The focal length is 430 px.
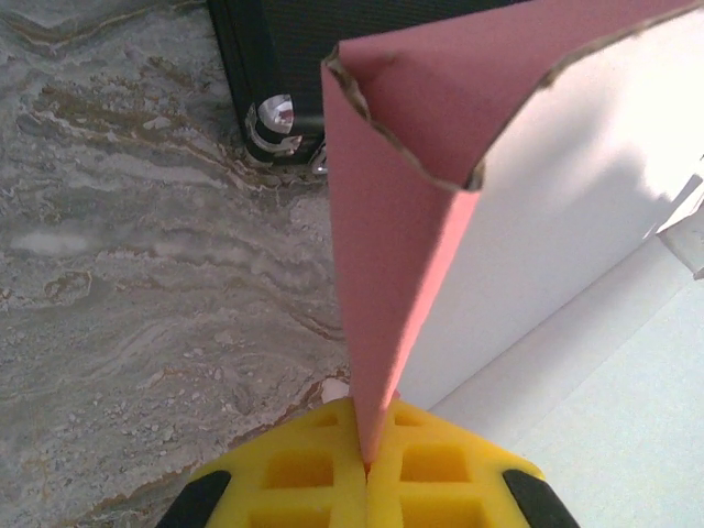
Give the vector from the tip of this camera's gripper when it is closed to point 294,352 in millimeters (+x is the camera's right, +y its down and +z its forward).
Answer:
(-40, 19, 174)

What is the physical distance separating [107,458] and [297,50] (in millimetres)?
244

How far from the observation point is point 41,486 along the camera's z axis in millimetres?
197

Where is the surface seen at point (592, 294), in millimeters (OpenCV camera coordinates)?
(100, 13, 182)

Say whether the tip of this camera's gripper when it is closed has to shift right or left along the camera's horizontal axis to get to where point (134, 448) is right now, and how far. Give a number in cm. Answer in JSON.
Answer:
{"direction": "left", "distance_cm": 11.4}

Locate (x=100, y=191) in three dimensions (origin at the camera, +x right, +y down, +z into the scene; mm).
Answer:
(-148, -42, 246)

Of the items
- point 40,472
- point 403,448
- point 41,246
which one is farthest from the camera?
point 41,246

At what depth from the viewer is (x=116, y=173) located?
9.96 inches

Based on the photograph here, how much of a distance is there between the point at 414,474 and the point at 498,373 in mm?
106

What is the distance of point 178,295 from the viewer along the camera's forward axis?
0.813 feet

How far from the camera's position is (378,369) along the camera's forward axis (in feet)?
0.203

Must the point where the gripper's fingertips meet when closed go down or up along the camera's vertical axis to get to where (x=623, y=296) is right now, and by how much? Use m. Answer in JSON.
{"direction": "up", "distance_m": 0.021}

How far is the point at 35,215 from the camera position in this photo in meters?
0.228

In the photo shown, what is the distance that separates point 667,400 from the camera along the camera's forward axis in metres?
0.168

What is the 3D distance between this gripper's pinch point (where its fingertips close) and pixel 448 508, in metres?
0.037

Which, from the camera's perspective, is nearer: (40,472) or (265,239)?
(40,472)

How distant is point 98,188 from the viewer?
24.6 cm

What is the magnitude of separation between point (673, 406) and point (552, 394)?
0.050 meters

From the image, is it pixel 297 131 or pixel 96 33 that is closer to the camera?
pixel 297 131

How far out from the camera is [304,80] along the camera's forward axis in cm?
25.2

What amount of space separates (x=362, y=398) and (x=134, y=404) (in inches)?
7.81

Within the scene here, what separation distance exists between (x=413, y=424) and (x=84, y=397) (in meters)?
0.202

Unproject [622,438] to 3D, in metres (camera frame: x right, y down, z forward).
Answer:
(0.098, 0.065, 0.159)

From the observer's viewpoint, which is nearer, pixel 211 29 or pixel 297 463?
pixel 297 463

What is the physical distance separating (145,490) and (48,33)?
0.271 metres

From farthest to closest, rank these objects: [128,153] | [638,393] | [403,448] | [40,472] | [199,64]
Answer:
[199,64] → [128,153] → [40,472] → [638,393] → [403,448]

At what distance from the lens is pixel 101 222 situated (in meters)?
0.241
